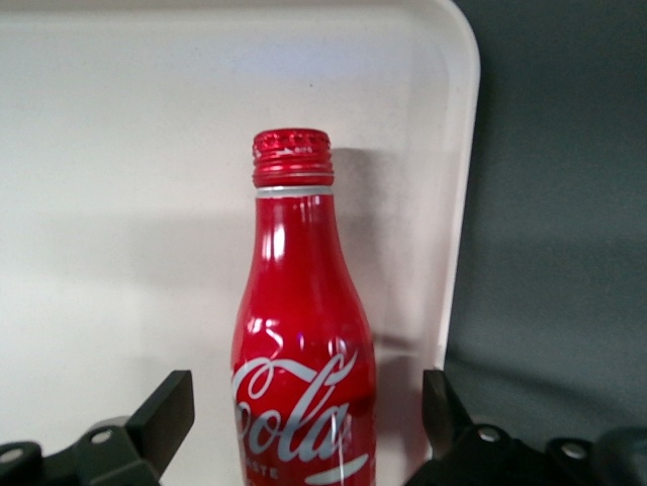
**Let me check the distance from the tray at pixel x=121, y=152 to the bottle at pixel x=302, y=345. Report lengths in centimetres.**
about 13.7 cm

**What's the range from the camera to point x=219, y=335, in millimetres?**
about 187 mm

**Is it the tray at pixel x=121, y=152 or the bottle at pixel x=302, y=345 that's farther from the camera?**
the tray

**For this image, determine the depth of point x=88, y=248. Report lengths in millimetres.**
about 199 mm

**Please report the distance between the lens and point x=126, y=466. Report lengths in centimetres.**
about 8.5 cm

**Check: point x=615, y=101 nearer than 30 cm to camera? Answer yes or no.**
yes

